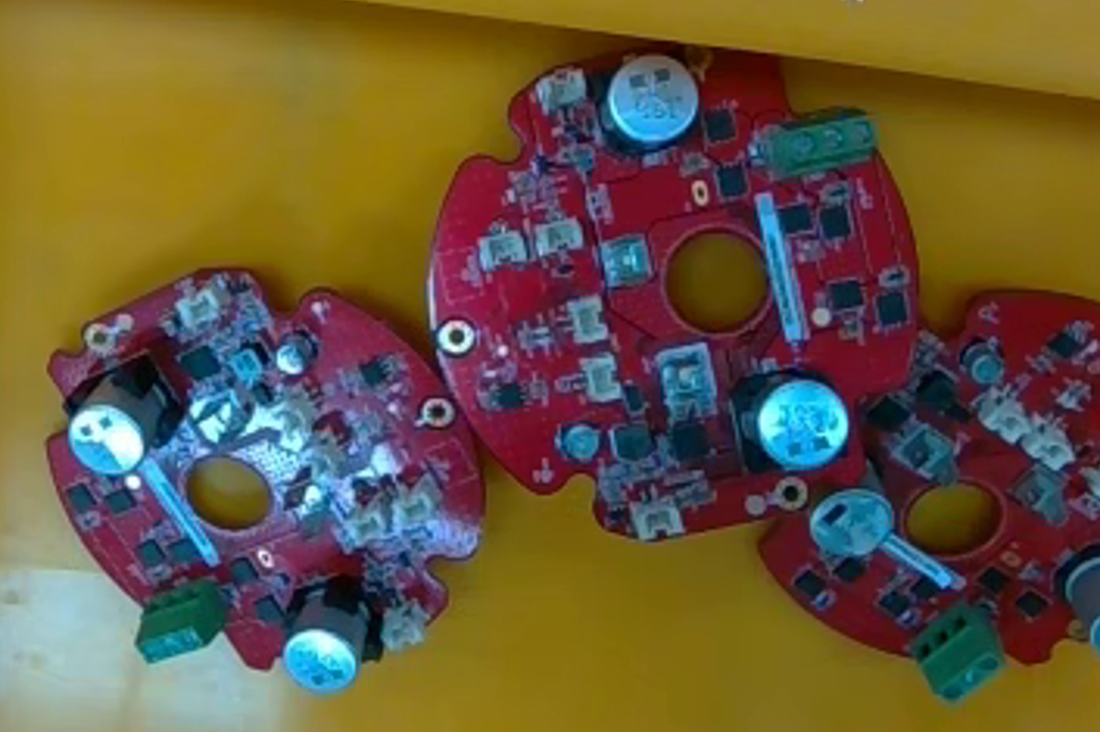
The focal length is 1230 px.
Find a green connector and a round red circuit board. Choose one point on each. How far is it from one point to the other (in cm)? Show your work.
Green connector: pixel (961, 649), depth ≈ 25.9 cm
Round red circuit board: pixel (1070, 428), depth ≈ 24.0 cm
Difference in the image plane ≈ 5.1 cm
Depth difference = 25.9 - 24.0 = 1.9 cm
Distance = √(difference in the image plane² + depth difference²) = √(5.1² + 1.9²) = 5.4 cm
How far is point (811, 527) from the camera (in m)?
0.240
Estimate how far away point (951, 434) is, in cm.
24.5
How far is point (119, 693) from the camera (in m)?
0.285
